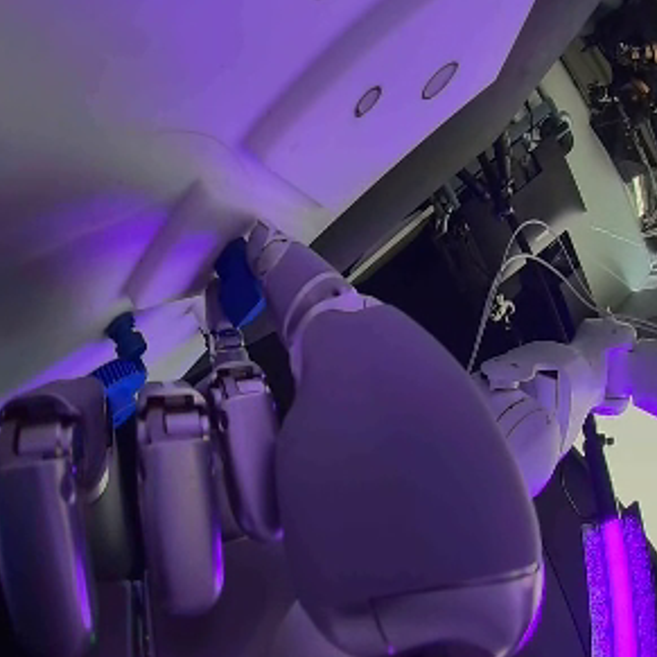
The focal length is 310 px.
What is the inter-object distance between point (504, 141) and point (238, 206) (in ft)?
2.365

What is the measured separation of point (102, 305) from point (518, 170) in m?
1.515

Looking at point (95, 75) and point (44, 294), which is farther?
point (44, 294)

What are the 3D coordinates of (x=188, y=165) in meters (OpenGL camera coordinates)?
(-0.040, 0.039, -0.080)

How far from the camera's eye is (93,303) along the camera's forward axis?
3.59 inches

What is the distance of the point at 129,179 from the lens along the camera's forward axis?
0.217 feet

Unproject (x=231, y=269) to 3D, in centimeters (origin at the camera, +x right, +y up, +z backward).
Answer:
(-4.1, 2.0, -12.4)

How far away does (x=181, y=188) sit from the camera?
8.5 centimetres

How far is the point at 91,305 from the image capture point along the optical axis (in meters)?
0.091

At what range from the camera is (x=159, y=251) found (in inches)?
3.78

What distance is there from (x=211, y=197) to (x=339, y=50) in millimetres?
56

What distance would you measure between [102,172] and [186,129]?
0.92 inches

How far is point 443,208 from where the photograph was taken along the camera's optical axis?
129.4 cm

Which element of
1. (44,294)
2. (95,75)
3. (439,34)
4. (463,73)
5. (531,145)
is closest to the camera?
(95,75)

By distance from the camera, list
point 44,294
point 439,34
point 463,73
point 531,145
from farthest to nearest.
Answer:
1. point 531,145
2. point 463,73
3. point 439,34
4. point 44,294

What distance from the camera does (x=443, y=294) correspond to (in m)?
2.338

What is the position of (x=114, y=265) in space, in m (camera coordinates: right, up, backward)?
(-0.072, 0.018, -0.086)

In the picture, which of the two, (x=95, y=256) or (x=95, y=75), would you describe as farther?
(x=95, y=256)

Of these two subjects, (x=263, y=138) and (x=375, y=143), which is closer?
(x=263, y=138)

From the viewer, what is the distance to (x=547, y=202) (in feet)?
3.742

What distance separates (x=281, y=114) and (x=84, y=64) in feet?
0.194

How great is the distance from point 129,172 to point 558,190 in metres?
1.582

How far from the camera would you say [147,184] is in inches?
2.86
